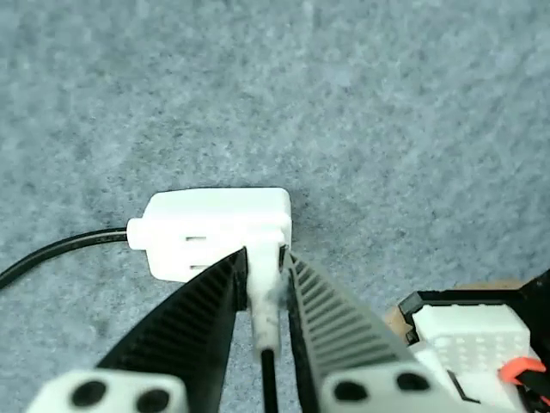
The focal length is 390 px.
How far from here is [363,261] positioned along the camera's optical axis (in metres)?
0.17

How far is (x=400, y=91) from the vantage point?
129 millimetres

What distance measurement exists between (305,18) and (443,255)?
0.402ft

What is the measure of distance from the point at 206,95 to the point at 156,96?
1.5 centimetres

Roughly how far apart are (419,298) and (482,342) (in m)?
0.04

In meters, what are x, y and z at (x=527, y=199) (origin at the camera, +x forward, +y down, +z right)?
(0.165, -0.003, 0.107)

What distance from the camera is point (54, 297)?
16.1cm

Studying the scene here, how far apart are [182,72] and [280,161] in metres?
0.04

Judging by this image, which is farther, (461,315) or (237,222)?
(461,315)

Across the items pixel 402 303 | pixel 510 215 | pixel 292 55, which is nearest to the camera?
pixel 292 55

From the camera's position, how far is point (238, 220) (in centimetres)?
12.6

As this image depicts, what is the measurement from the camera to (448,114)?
0.448 feet

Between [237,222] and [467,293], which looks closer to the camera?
[237,222]

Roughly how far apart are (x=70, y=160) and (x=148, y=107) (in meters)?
0.03

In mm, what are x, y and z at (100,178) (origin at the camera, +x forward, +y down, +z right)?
(132, -10, -59)

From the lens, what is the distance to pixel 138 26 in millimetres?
107

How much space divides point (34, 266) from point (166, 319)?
8.7 cm

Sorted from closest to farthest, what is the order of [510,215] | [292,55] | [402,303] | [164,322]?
[164,322], [292,55], [510,215], [402,303]

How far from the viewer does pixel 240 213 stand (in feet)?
0.42

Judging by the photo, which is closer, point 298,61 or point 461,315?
point 298,61

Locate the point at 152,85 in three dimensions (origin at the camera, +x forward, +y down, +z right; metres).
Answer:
(0.117, -0.036, -0.037)

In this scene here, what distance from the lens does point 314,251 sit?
0.547 feet

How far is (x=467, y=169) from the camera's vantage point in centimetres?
15.2
